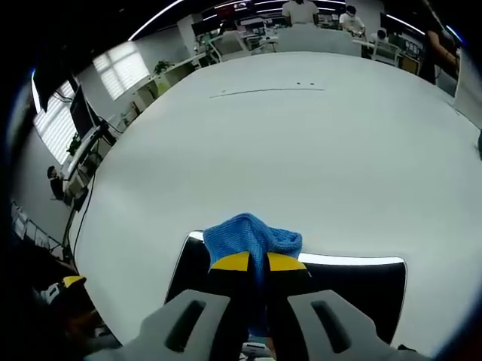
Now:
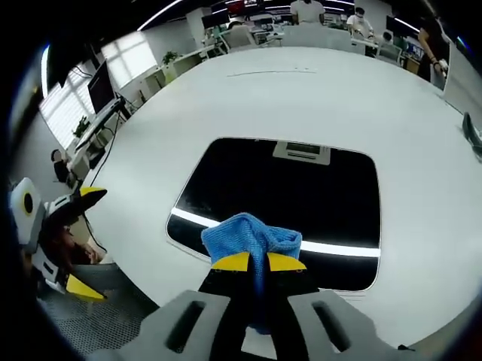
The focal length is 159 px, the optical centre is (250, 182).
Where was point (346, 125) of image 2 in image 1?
[374, 197]
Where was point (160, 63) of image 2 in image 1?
[152, 73]
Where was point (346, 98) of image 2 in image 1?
[369, 136]
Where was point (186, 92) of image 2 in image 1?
[165, 121]
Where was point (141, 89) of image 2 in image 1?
[135, 100]
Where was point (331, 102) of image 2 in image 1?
[352, 148]
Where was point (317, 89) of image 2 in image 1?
[329, 120]
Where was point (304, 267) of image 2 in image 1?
on the gripper
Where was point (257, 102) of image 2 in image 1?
[248, 151]
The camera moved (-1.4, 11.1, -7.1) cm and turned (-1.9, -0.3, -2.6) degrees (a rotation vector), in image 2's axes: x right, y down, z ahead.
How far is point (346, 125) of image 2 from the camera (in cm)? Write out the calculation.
In image 1: (374, 197)
Lens distortion: too large to triangulate
Estimated depth ≈ 21.0 cm
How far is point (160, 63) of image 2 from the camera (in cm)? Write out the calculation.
In image 1: (152, 73)
Lens distortion: too large to triangulate
Estimated depth ≈ 287.3 cm
